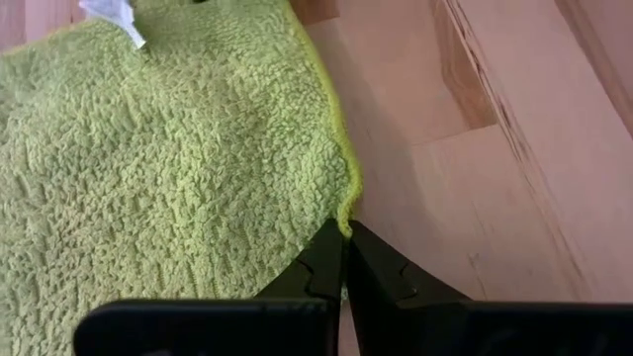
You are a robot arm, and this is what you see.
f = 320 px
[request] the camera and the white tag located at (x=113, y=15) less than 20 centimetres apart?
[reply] yes
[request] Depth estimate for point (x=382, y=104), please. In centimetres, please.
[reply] 11.0 centimetres
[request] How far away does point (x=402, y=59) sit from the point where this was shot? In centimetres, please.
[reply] 11.3 centimetres
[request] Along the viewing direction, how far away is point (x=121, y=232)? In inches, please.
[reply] 4.4 inches
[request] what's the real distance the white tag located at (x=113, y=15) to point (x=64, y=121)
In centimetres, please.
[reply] 4.7 centimetres
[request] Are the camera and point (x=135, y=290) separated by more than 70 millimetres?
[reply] yes
